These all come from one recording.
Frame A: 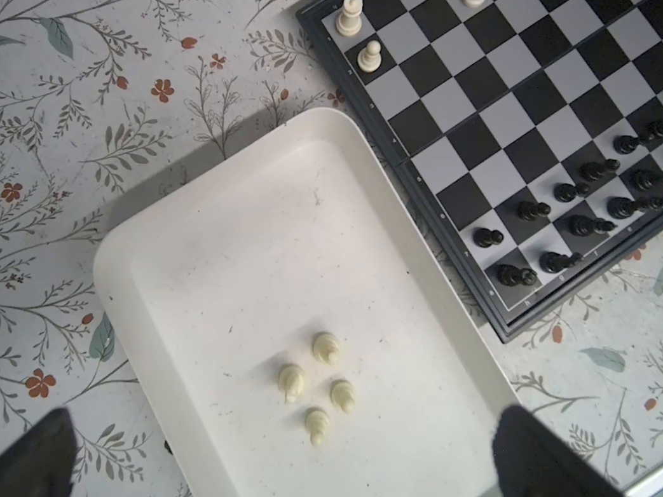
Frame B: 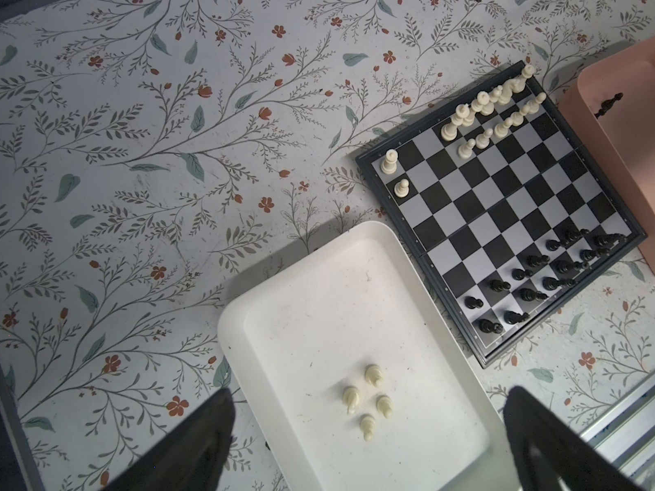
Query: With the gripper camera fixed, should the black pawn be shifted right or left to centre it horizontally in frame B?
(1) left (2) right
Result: (1)
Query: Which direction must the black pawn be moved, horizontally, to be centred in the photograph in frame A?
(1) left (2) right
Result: (1)
